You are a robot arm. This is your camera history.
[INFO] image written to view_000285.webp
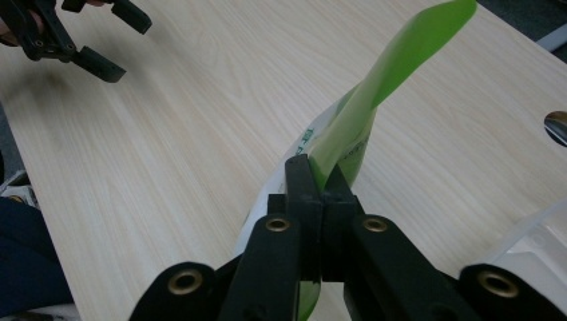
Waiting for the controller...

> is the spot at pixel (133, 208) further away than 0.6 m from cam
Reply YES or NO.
NO
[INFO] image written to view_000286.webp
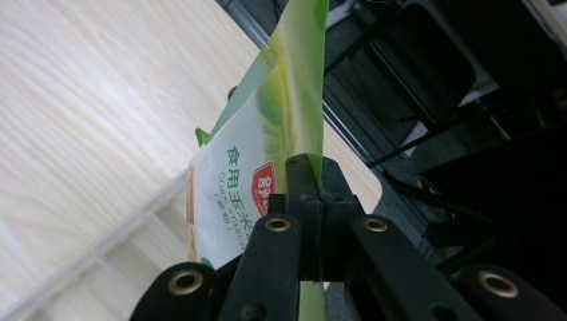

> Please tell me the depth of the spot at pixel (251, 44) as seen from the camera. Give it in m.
approx. 0.446 m
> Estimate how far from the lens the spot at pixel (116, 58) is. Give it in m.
approx. 0.347 m
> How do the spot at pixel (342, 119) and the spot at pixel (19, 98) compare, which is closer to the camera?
the spot at pixel (19, 98)
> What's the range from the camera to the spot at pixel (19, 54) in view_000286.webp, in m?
approx. 0.304 m
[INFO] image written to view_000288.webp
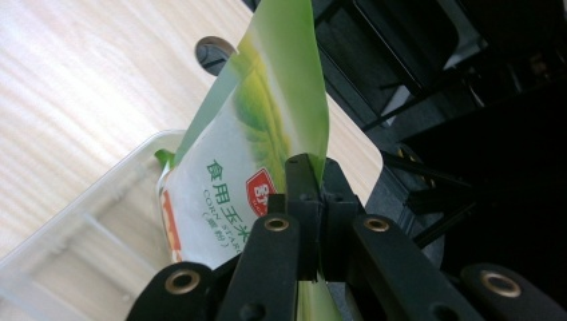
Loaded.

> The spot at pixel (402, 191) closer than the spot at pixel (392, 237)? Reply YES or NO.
NO
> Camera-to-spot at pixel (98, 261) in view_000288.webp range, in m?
approx. 0.219 m
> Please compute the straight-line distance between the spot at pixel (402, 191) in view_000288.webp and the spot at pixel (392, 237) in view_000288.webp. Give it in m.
approx. 1.465 m
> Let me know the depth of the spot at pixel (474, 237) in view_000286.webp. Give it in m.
approx. 1.179 m
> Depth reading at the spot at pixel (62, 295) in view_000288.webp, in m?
approx. 0.204 m
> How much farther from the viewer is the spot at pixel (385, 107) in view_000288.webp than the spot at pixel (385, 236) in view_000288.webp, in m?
approx. 1.450 m
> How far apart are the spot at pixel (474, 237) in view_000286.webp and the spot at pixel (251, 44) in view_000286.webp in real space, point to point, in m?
approx. 1.212 m
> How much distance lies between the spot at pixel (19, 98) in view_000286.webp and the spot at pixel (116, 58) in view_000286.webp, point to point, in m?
approx. 0.106 m
